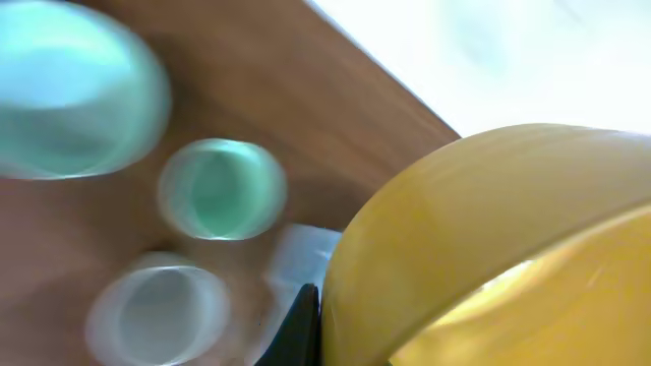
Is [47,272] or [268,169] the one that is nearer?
[47,272]

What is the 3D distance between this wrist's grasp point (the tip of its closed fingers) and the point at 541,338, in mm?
81

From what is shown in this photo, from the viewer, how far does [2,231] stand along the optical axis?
25.2 centimetres

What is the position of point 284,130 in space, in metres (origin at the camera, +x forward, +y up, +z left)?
(0.366, 0.059, 0.047)

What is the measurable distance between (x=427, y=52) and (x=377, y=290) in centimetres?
42.4

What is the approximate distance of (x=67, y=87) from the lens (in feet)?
0.86

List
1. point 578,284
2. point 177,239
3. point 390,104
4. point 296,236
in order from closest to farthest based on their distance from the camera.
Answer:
1. point 578,284
2. point 177,239
3. point 296,236
4. point 390,104

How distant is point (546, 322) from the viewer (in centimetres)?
11.3

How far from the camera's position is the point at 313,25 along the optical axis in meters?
0.38

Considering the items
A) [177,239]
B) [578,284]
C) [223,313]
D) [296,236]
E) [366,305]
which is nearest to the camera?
[366,305]

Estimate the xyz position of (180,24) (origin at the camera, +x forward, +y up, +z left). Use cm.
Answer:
(30.7, 14.9, 13.7)

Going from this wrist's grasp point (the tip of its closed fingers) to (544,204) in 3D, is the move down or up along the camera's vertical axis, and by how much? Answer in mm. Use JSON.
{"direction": "up", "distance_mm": 30}

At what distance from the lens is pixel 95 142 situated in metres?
0.28

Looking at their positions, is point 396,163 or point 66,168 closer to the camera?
point 66,168

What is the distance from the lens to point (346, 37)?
0.40 m

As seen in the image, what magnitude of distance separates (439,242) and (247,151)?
30.7 cm

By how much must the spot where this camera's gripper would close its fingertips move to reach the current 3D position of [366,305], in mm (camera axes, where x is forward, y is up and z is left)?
(-31, 10, -9)

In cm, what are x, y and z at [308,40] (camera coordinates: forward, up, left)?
(37.4, 16.3, 2.1)

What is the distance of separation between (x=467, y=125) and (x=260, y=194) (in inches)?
12.50

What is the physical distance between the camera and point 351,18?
38.8 cm

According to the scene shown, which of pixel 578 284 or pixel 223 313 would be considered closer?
pixel 578 284

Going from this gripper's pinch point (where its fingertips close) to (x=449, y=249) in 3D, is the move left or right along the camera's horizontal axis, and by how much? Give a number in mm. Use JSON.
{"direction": "right", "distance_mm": 22}

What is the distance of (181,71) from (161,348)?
26.5 cm

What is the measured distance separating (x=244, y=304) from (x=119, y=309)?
11.7 centimetres

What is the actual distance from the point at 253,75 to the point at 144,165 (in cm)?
13.9

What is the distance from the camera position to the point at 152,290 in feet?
1.01

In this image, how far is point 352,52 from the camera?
40.4 cm
